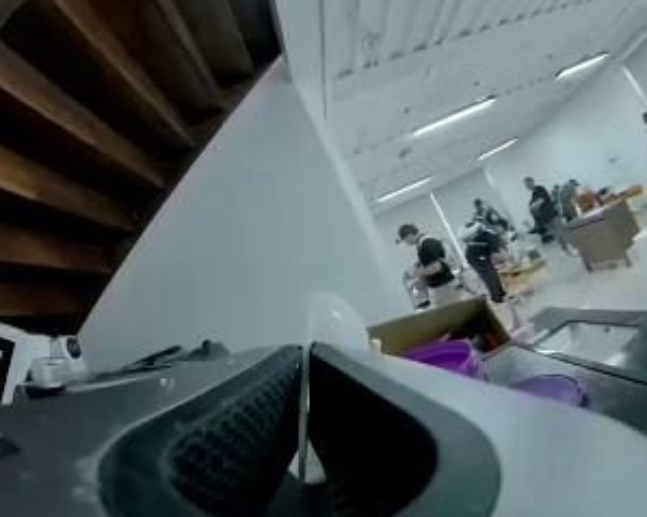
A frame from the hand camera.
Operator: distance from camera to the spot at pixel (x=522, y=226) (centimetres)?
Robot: 447.4
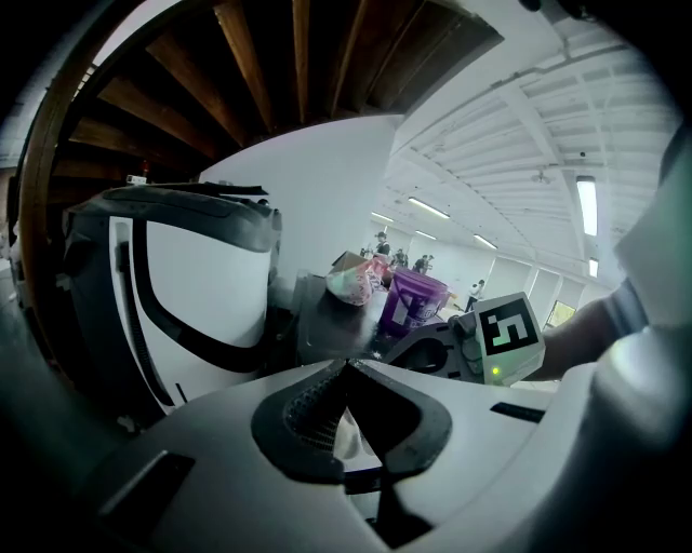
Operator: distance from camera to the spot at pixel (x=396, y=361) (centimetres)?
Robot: 20.4
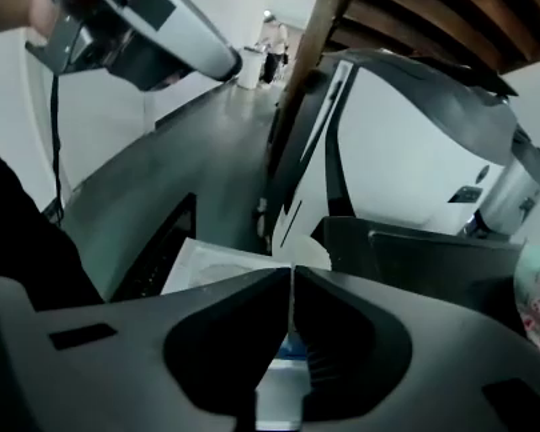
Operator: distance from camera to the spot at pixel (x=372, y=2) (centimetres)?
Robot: 65.8
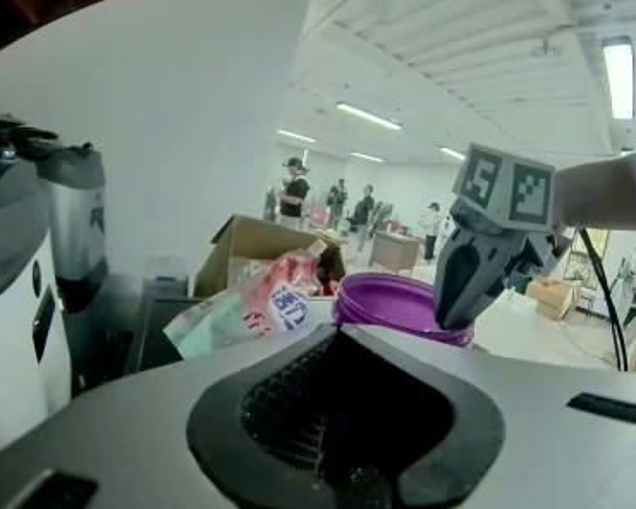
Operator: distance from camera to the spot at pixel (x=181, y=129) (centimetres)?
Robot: 108.8
